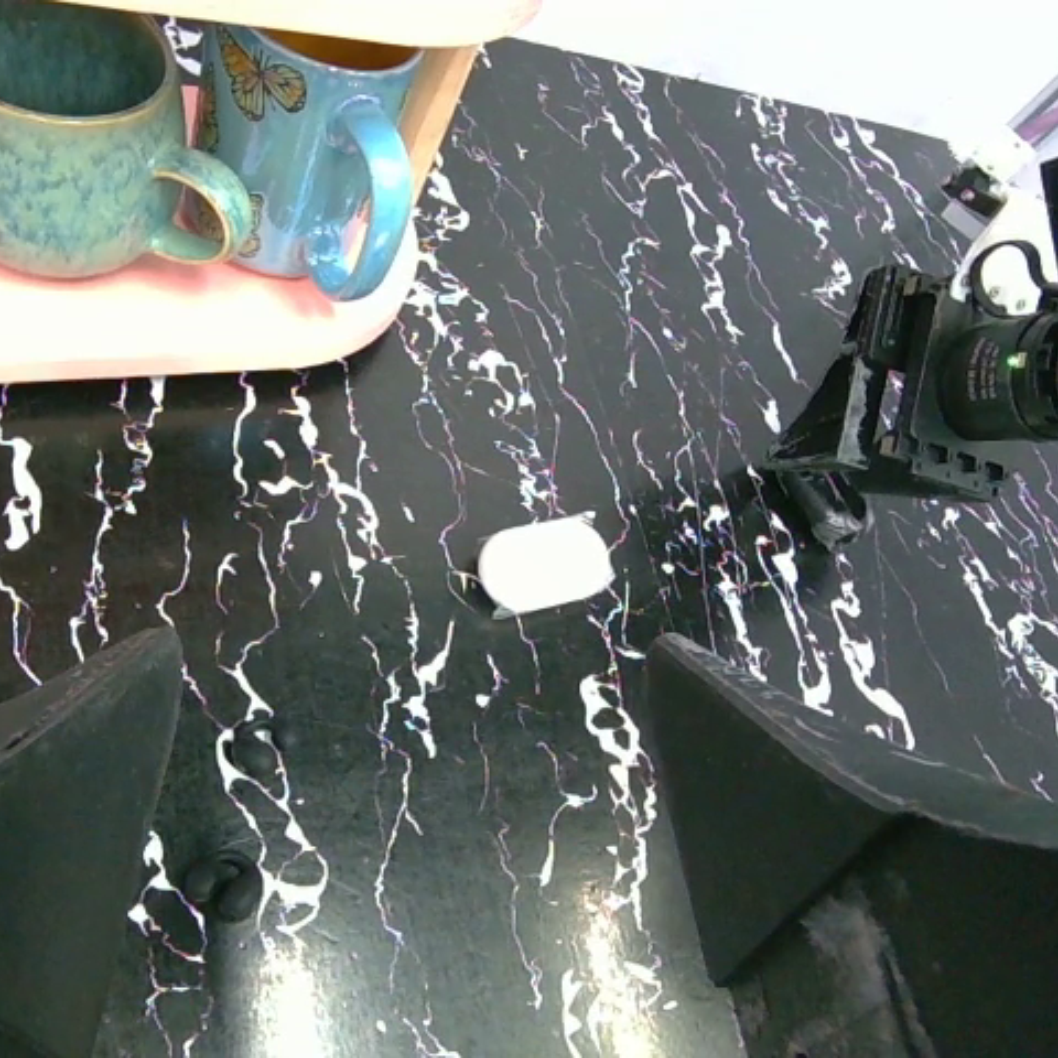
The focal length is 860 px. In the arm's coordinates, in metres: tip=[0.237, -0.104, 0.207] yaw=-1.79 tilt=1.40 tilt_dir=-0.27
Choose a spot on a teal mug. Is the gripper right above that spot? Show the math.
Teal mug: at (98, 153)
Going straight down, the gripper lands at: (238, 847)
Error right in the picture: about -0.092 m
Error up in the picture: about 0.217 m
Picture right, in the arm's axes = (cos(yaw), sin(yaw)) = (cos(-1.79), sin(-1.79)) = (-0.217, -0.976)
Picture up, in the arm's axes = (-sin(yaw), cos(yaw)) = (0.976, -0.217)
Move = error right * picture right + error up * picture up = -0.092 * (-0.217, -0.976) + 0.217 * (0.976, -0.217) = (0.232, 0.043) m
Goal = tip + move = (0.237, -0.104) + (0.232, 0.043) = (0.469, -0.061) m
Length of the move = sqrt(0.232^2 + 0.043^2) = 0.236 m
Lined up (within 0.02 m)? 0.236 >= 0.02, so no
